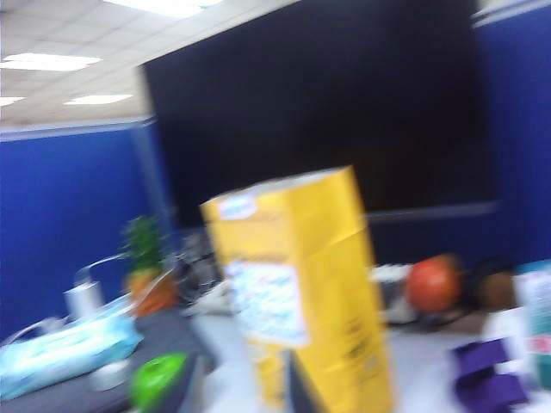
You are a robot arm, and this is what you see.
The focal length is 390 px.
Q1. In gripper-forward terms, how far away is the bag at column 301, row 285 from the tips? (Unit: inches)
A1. 9 inches

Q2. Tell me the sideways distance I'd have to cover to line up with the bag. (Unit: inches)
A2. 1 inch right

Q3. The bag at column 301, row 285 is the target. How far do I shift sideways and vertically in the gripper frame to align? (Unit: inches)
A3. right by 1 inch, down by 7 inches

